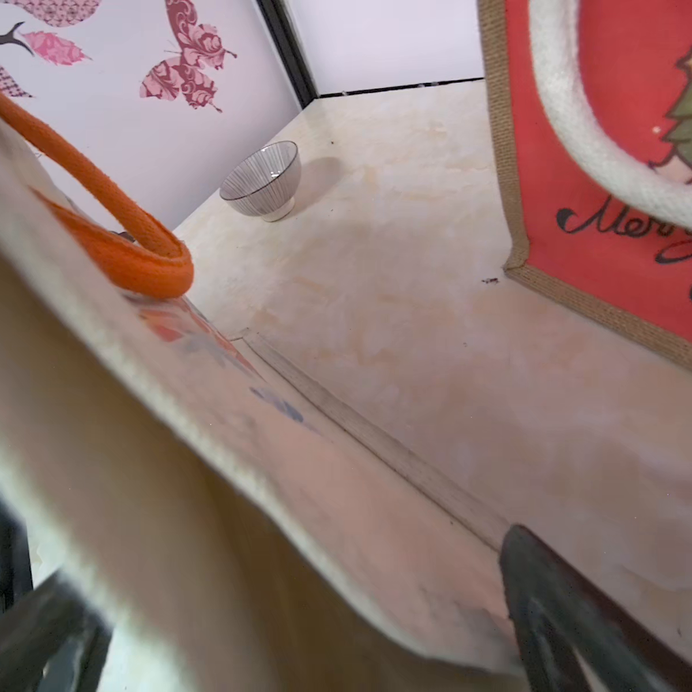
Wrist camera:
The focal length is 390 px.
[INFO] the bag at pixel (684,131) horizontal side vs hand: right
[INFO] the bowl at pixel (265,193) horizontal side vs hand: left
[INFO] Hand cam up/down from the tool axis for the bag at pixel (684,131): up
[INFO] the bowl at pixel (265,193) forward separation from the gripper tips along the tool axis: 420 mm
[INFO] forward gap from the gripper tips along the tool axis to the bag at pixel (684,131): 127 mm
